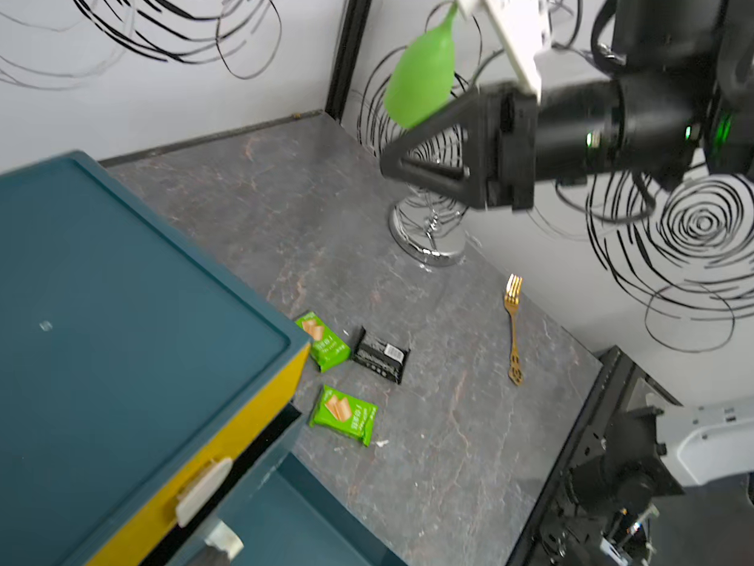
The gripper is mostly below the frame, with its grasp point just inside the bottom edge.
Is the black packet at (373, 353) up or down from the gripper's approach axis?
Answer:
Down.
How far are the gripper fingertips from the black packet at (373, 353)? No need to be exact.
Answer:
438 mm.
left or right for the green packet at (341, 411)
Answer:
Left.
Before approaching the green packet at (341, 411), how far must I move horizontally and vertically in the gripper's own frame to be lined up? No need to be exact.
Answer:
Left 64 mm; down 202 mm.
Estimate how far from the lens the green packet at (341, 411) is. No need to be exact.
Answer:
472 mm.
